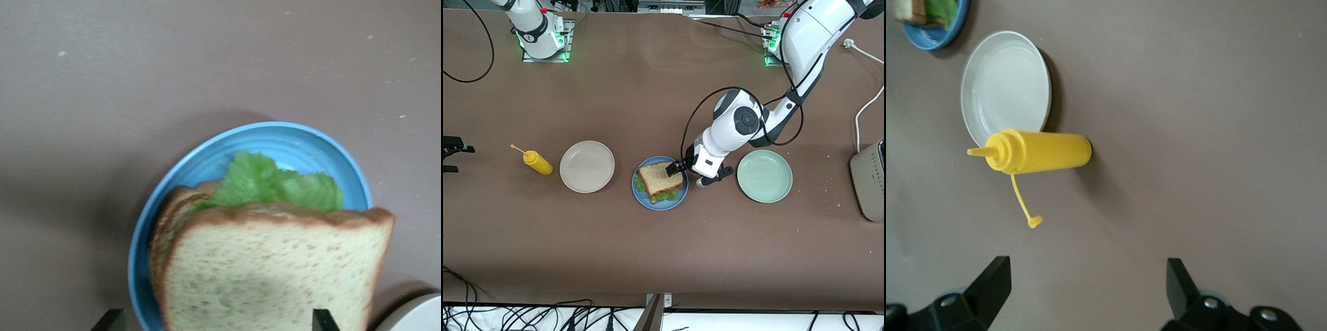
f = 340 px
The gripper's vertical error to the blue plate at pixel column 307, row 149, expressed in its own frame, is 8.6 cm up.
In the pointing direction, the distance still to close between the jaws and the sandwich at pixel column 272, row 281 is 2.9 cm.
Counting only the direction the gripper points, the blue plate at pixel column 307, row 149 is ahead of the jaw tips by 9.4 cm.
